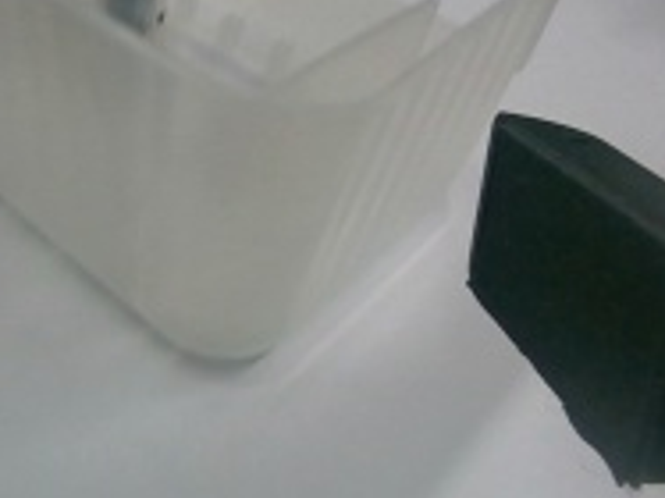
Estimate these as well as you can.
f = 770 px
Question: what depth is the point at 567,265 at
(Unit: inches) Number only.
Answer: 3.8

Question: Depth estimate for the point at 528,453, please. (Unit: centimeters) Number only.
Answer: 21.3

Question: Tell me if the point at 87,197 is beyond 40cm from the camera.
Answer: No

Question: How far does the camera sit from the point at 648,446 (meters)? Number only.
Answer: 0.089

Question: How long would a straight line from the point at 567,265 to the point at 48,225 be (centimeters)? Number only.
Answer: 15.8

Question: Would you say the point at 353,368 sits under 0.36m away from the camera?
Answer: Yes

